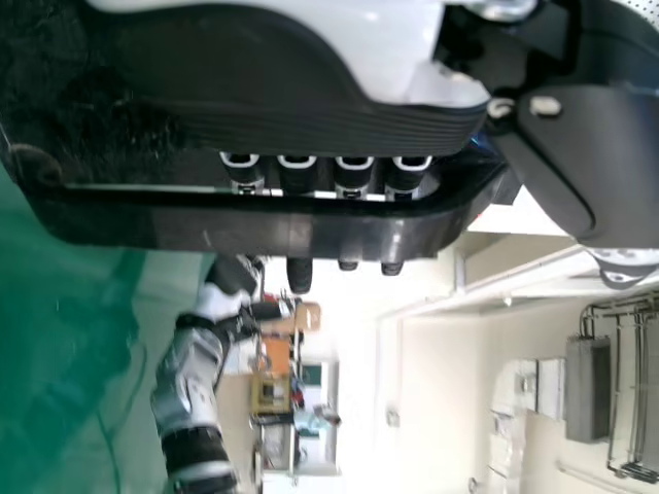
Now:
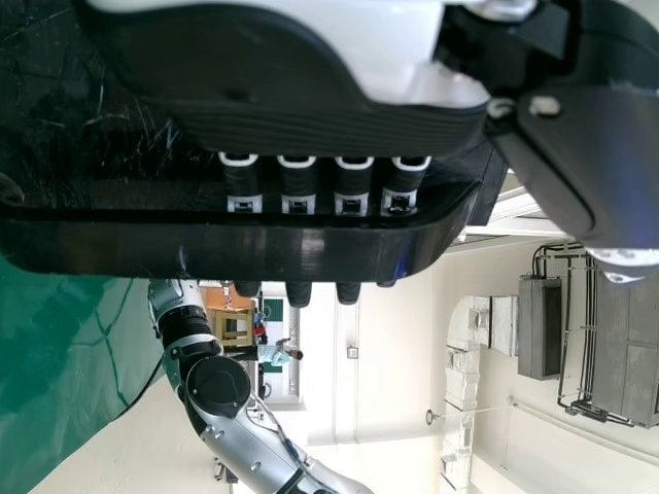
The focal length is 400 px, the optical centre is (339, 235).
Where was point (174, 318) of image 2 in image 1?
[186, 435]
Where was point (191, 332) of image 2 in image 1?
[205, 455]
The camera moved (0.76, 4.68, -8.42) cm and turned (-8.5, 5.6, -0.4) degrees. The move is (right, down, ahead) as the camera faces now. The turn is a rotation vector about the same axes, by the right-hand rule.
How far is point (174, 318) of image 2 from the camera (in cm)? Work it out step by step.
Same point in image 1: (186, 435)
Lens distortion: too large to triangulate
Estimated depth ~ 44.1 cm
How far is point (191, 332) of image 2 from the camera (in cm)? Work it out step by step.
Same point in image 1: (205, 455)
Lens distortion: too large to triangulate
Estimated depth ~ 43.1 cm
